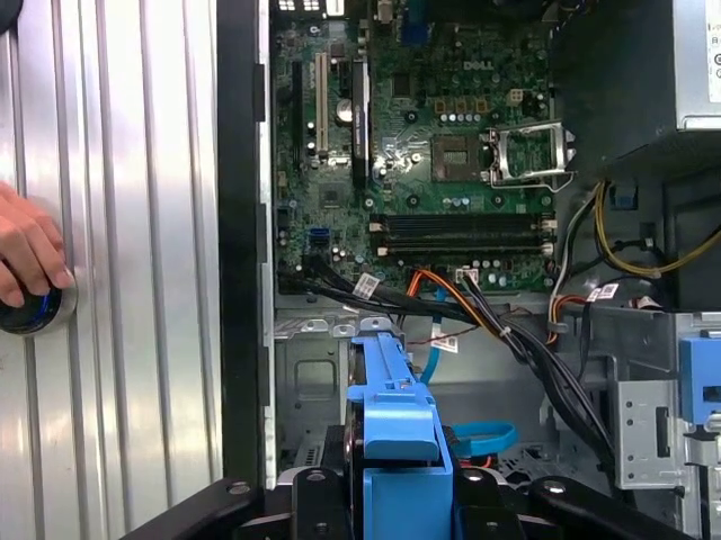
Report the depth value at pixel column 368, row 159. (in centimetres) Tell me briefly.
About 32.2 centimetres from the camera.

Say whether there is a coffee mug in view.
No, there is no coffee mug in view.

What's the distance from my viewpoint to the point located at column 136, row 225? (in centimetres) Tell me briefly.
Estimated at 39.9 centimetres.

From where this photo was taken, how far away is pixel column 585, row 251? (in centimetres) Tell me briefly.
39.7 centimetres or so.

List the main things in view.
open computer case, green circuit board, cables, blue plastic part, black gripper, hand, grooved metal surface

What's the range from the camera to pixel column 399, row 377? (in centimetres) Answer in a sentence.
Its depth is about 14.3 centimetres.

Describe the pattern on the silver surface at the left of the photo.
parallel lengthwise grooves

